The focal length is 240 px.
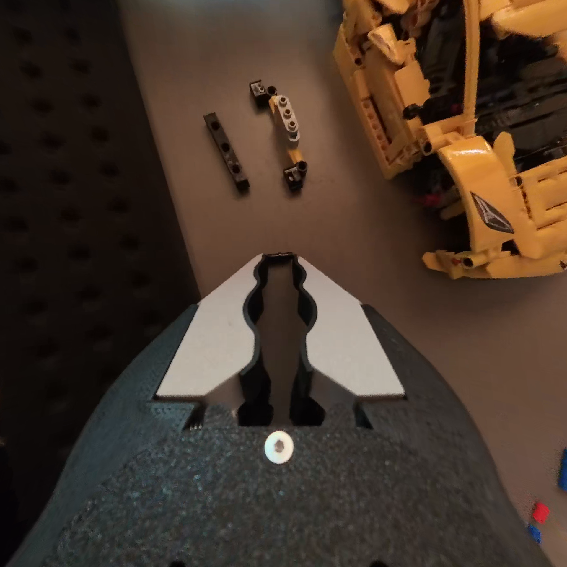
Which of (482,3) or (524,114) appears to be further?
(524,114)

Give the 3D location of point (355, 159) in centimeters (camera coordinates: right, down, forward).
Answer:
(5.0, -8.6, 16.5)

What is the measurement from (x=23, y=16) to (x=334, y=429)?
0.838 feet

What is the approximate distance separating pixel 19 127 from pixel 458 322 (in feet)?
0.920

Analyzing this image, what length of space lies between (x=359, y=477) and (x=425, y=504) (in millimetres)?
11

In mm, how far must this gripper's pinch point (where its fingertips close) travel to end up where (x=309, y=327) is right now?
62

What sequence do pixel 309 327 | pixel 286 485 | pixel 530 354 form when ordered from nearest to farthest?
pixel 286 485 → pixel 309 327 → pixel 530 354

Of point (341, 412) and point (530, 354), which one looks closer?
point (341, 412)

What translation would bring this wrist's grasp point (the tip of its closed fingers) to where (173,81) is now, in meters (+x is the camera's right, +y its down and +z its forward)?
(-0.074, -0.122, 0.009)

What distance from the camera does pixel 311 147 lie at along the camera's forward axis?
6.46 inches

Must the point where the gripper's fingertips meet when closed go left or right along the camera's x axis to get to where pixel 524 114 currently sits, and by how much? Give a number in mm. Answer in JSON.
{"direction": "right", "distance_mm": 129}

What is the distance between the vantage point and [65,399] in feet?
0.374

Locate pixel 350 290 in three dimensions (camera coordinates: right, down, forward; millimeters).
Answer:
(44, 4, 155)

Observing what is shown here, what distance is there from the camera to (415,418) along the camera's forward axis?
58 millimetres

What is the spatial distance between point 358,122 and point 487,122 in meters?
0.075

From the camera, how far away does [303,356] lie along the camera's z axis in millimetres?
75

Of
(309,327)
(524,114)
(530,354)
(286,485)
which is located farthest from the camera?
(530,354)

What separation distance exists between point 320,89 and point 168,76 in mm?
104

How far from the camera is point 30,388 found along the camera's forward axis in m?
0.113

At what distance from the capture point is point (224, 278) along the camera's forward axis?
0.151 m

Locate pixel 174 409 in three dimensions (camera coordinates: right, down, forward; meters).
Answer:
(-0.028, 0.032, 0.060)

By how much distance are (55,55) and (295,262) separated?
18.0cm

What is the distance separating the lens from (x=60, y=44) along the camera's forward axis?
0.136 m

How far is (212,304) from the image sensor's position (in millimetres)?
95

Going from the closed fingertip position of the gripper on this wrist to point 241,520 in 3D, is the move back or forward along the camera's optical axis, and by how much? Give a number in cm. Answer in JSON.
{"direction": "back", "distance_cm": 11.2}

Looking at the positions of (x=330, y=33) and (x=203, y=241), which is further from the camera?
(x=330, y=33)

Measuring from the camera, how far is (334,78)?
0.170m
